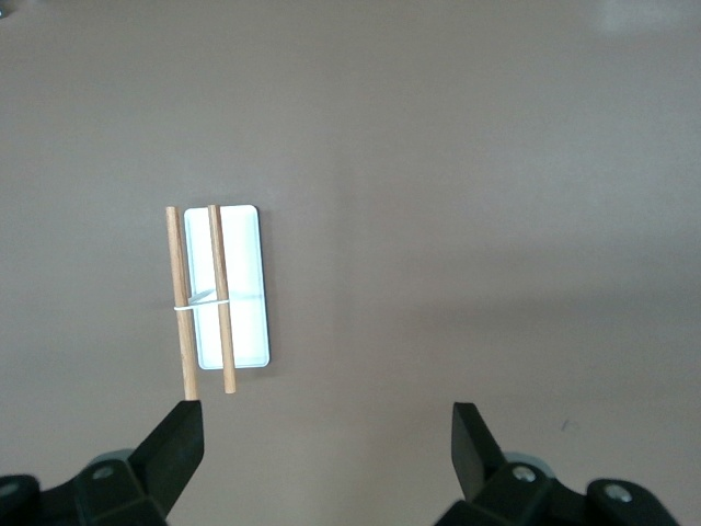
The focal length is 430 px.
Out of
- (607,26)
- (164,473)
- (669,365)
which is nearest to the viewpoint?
(164,473)

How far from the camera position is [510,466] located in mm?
108

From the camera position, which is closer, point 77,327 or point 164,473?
point 164,473

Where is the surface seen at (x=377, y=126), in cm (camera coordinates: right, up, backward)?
(3.4, 20.3, -61.1)

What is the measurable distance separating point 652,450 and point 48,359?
0.946m

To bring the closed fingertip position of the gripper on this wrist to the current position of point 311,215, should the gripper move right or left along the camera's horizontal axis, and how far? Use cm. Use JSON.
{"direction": "left", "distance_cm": 5.2}

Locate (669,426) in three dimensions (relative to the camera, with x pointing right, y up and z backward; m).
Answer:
(0.490, -0.247, -0.653)

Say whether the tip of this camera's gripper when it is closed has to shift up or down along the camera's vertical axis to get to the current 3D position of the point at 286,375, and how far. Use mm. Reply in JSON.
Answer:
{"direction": "down", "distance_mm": 102}

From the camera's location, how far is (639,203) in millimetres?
620

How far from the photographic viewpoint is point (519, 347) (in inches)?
25.26

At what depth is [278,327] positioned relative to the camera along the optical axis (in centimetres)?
64.0

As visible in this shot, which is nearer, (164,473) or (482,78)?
(164,473)

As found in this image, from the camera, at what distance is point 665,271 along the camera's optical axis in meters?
0.629

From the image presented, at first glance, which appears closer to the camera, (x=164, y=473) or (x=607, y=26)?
(x=164, y=473)

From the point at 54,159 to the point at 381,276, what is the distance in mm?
511

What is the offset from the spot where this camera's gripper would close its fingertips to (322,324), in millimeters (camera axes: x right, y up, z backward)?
(-37, -24, -475)

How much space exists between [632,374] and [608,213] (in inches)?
9.85

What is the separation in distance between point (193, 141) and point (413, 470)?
599 millimetres

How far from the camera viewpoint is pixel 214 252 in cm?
53.0

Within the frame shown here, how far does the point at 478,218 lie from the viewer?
62.3 cm

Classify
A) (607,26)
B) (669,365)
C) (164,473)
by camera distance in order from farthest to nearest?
(669,365)
(607,26)
(164,473)

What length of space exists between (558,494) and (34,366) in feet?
2.545

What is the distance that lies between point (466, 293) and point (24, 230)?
0.666m

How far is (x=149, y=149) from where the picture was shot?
2.020ft

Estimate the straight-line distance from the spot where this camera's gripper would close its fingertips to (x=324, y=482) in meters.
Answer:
0.572

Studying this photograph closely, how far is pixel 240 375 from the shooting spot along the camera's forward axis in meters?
0.648

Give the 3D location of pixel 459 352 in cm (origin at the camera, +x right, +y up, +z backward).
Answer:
(16.0, -12.8, -64.3)
